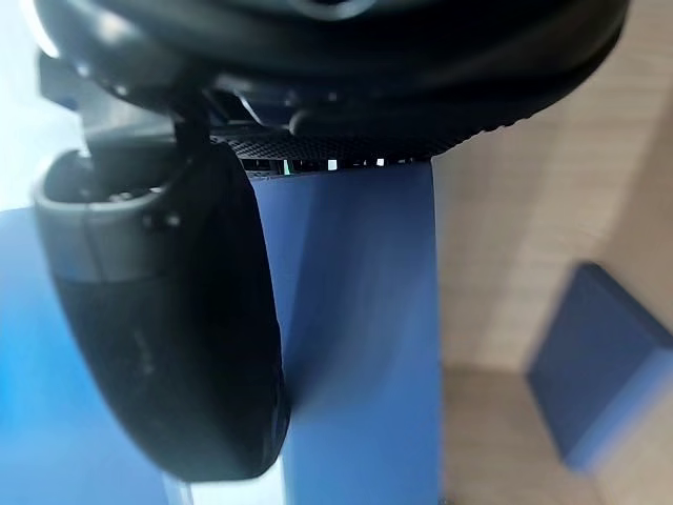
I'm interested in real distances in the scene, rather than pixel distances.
[INFO] measured distance the point at column 109, row 228 to the point at column 340, row 282: 0.061 m
[INFO] distance from camera to the point at column 333, row 430: 0.099 m
[INFO] closest to lens, the point at column 109, row 228 or the point at column 253, row 141: the point at column 109, row 228
[INFO] 3D dist the point at column 333, row 430 to the point at column 93, row 375: 0.068 m
[INFO] the point at column 93, row 375 depth estimate: 0.056 m
[INFO] Distance (the point at column 253, row 141, the point at column 261, row 416): 0.063 m
[INFO] camera depth of the point at column 347, row 429: 0.099 m
